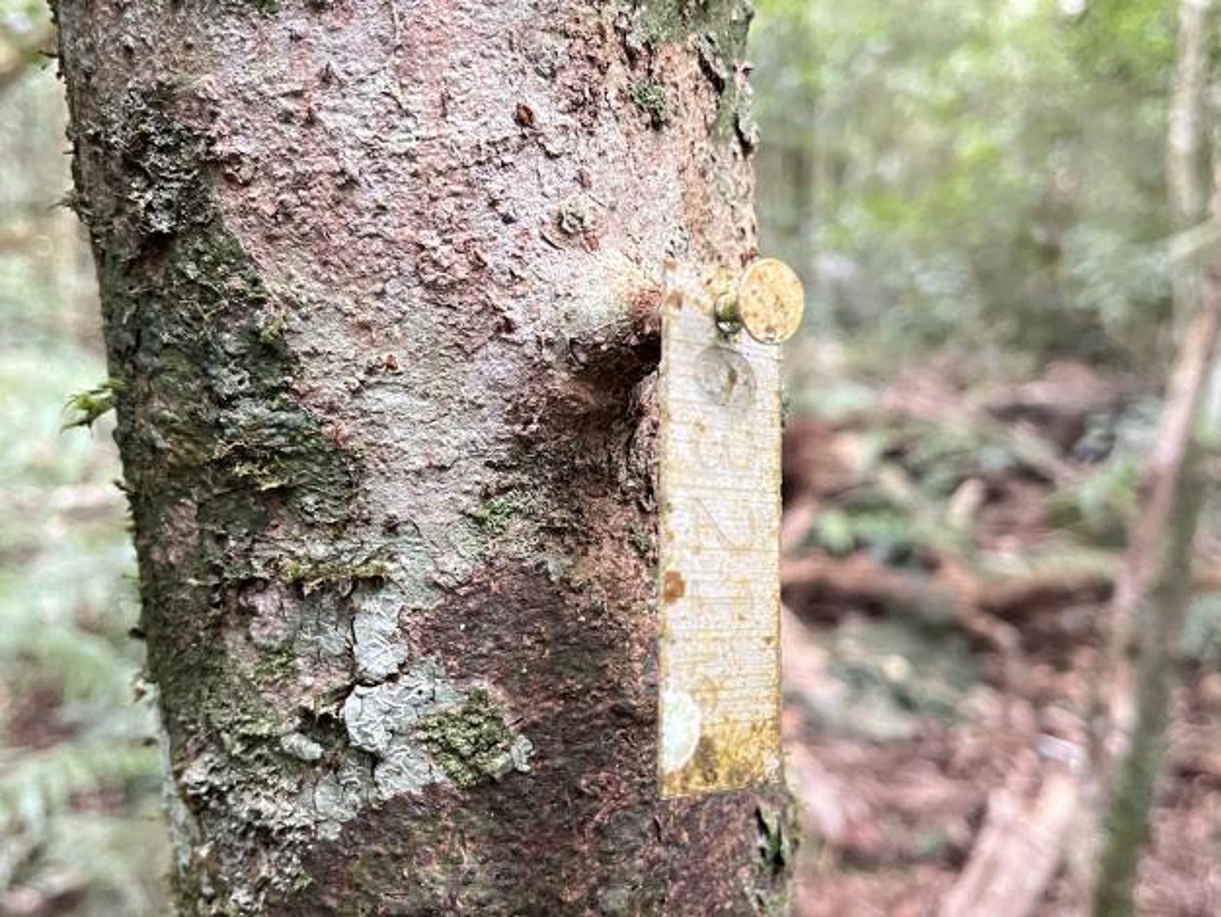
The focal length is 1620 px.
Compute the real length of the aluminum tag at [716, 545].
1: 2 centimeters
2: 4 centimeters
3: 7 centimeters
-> 3: 7 centimeters
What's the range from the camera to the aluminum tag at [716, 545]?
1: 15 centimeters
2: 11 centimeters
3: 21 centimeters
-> 3: 21 centimeters
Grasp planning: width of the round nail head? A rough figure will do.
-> 1 centimeter
